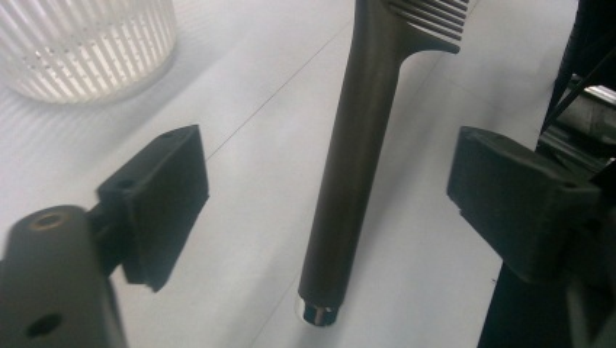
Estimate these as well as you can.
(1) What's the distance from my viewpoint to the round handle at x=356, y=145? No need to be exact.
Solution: 11 centimeters
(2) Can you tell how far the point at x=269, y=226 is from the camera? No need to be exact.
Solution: 20 centimeters
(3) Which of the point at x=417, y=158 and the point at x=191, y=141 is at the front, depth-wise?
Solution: the point at x=191, y=141
